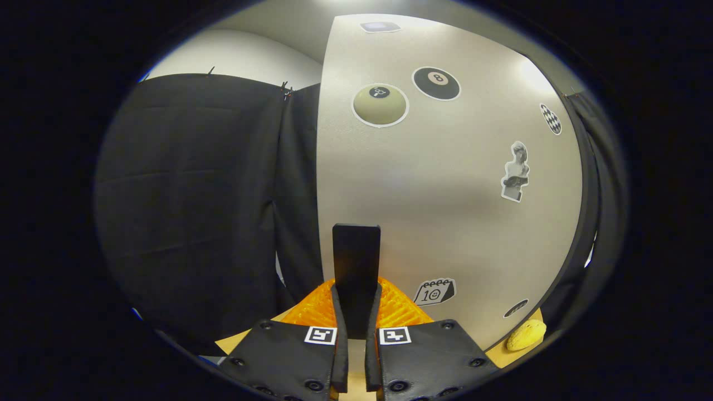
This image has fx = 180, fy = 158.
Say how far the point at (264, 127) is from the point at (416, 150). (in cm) 119.4 centimetres.
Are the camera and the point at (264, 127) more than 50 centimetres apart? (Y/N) Y.
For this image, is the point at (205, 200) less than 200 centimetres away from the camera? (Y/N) Y.
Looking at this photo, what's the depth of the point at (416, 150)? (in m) 0.129 metres.
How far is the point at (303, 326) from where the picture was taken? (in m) 0.062 metres.
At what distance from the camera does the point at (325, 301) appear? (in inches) 3.8 inches.
